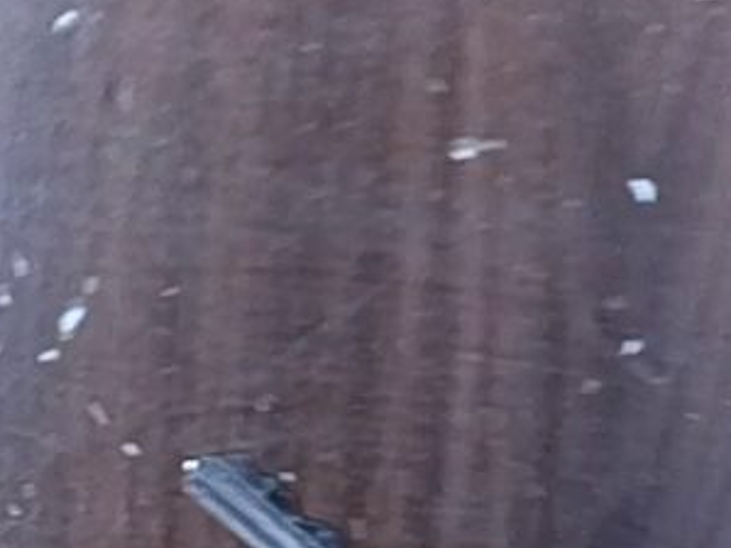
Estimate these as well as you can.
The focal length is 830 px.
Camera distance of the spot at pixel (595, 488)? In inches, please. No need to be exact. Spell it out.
four inches
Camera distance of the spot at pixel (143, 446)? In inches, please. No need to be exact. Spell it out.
four inches
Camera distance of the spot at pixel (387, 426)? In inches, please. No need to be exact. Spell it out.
four inches
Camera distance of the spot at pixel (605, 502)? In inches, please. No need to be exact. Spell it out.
four inches
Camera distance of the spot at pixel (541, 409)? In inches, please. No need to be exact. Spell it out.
four inches
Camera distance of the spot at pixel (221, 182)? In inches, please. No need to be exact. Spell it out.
four inches
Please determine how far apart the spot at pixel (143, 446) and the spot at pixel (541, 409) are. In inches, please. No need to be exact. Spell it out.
two inches
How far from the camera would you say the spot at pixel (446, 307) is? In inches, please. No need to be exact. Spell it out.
four inches
